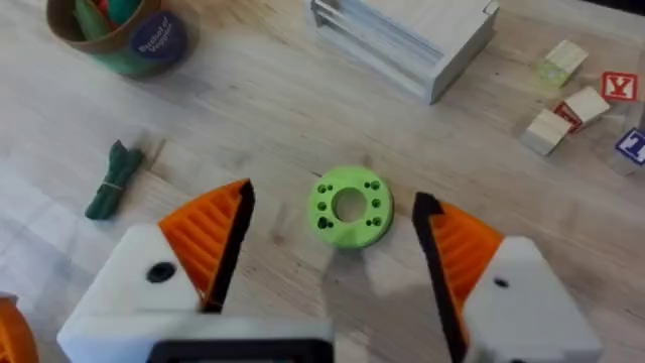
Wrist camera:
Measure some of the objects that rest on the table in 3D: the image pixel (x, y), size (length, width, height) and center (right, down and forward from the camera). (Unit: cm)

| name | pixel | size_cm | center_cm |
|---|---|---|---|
| wooden letter block | [547, 130] | [3.2, 3.1, 3.2] | [22.3, -4.7, 36.9] |
| green round disc | [367, 230] | [8.7, 8.3, 2.0] | [3.0, 2.8, 39.4] |
| wooden letter block | [566, 57] | [3.5, 3.1, 3.1] | [25.3, -12.3, 38.5] |
| dark green string bundle | [123, 162] | [9.5, 2.7, 2.8] | [-25.2, 0.3, 45.6] |

